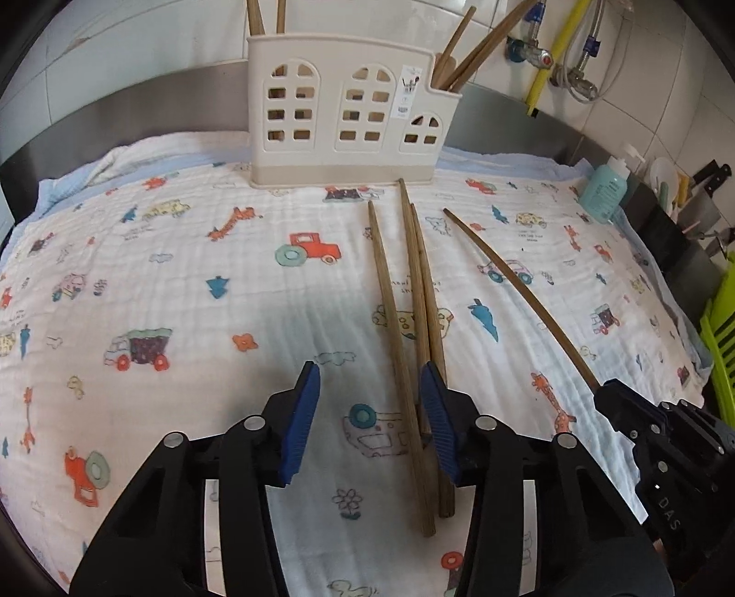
Seen from the camera, the cream utensil holder near (x=349, y=110) lies at a depth of 7.7 inches.
The camera sees the teal pump bottle near (x=604, y=193) at a depth of 13.2 inches.
Measured from the camera, the single chopstick near (x=521, y=288) sits behind pixel (x=367, y=352) by 1.3 inches.
The distance between the camera and pixel (x=212, y=96) comes out to 9.2 inches.
